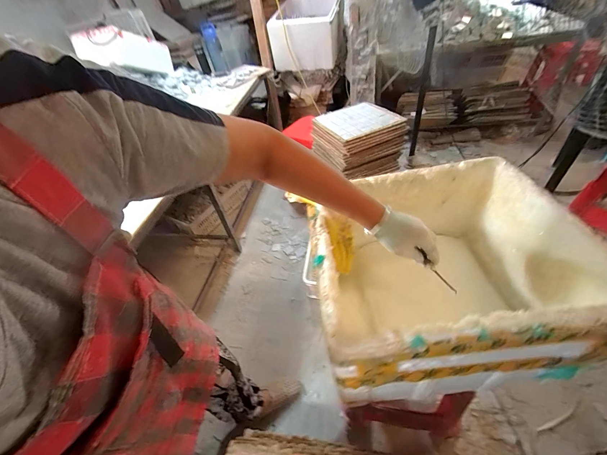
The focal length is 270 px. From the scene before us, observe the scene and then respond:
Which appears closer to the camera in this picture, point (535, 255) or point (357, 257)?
point (535, 255)

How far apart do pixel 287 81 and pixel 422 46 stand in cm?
98.4

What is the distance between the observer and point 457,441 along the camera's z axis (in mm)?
907

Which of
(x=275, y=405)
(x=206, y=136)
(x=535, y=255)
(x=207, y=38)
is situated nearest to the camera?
(x=206, y=136)

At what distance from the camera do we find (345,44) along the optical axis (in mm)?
1976

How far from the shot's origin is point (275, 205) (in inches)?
71.31

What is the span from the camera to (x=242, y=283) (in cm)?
144.2

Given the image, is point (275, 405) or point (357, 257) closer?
point (357, 257)

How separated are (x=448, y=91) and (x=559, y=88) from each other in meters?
0.764

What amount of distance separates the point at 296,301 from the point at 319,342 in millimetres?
238

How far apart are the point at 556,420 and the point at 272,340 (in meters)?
1.034

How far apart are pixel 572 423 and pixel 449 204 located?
2.854ft

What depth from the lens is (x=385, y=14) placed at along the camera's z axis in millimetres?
1835

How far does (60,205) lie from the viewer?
176 mm

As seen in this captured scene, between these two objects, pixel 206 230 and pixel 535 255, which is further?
pixel 206 230

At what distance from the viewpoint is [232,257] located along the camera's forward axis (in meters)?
1.567

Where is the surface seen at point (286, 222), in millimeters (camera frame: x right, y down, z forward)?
(-110, -31, 1717)

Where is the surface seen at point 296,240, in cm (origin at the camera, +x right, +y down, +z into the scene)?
(-4.2, 8.1, 160.4)

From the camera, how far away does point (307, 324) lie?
4.024ft

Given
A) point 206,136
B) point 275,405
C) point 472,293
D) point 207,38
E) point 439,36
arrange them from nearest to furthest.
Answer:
1. point 206,136
2. point 472,293
3. point 275,405
4. point 439,36
5. point 207,38

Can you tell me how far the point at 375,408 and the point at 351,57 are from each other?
84.72 inches

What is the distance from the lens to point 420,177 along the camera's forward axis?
0.601 m

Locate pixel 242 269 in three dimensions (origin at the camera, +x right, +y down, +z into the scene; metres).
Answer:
(-0.351, 0.238, 1.522)
